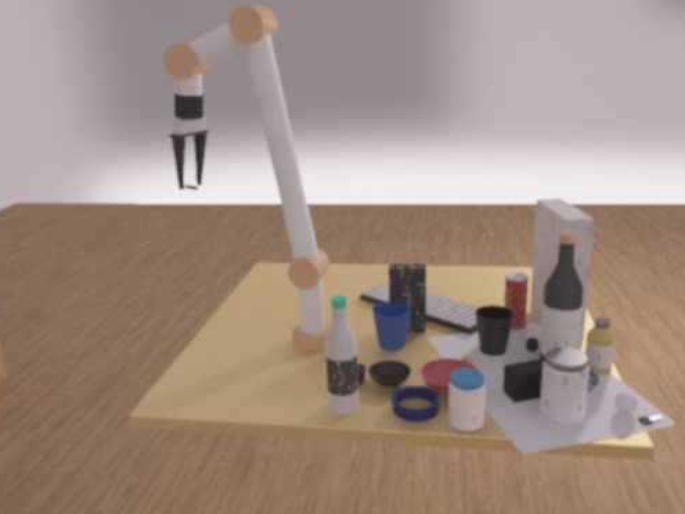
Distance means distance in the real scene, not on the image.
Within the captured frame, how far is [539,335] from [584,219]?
27.5cm

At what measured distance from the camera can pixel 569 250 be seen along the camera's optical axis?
1.277 meters

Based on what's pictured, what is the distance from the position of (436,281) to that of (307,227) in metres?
0.585

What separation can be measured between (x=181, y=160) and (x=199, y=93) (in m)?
0.152

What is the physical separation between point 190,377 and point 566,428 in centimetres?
77.8

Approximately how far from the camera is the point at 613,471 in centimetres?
224.3

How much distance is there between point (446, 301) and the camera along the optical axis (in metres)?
1.699

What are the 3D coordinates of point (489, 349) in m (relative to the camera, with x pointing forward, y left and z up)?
(1.436, -0.327, -0.207)

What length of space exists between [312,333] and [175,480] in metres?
1.126

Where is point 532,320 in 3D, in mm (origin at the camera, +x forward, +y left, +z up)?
(1609, -474, -159)

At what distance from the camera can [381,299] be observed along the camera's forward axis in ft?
5.675

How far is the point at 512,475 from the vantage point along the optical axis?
2242mm

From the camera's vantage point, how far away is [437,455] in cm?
236.7

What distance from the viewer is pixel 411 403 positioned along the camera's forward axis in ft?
4.175

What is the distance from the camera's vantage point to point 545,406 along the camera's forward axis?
1.192m

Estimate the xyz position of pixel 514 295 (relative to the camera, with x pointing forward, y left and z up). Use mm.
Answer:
(1528, -408, -92)

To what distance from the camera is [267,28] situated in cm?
131.5

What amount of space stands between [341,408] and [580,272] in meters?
0.616
